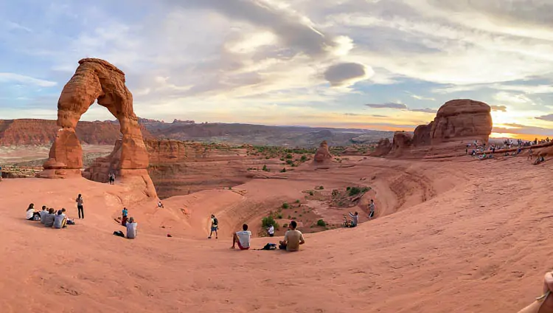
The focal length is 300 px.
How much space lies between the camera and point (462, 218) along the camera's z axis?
10125mm

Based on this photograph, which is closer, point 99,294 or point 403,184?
point 99,294

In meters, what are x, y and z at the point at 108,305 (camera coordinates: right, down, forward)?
(-3.05, 2.72, 5.47)

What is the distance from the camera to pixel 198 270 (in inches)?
309

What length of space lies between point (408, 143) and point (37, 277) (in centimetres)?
4593

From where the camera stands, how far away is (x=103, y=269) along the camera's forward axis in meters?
7.07

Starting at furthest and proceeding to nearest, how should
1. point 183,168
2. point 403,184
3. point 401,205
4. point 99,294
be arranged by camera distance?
point 183,168, point 403,184, point 401,205, point 99,294

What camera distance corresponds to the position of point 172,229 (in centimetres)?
1806

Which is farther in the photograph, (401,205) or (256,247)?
(401,205)

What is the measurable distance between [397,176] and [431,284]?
2893cm

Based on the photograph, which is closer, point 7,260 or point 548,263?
point 548,263

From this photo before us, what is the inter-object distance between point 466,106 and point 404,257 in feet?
118

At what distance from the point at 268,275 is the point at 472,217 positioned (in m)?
7.23

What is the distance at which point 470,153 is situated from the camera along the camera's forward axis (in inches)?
1131

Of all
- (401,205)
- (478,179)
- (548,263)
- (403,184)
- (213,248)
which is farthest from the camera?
(403,184)

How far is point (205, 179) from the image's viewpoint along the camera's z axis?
4091cm

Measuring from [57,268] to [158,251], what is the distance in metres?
3.37

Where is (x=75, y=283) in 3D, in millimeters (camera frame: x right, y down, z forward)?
(-4074, 2564, 6098)

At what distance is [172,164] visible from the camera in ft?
132

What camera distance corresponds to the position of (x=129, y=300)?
19.1ft

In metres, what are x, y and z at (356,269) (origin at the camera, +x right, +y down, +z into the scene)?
(1.86, 2.64, 7.01)

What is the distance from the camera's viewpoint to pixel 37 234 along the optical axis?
8883 millimetres

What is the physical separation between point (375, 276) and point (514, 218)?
4920 mm
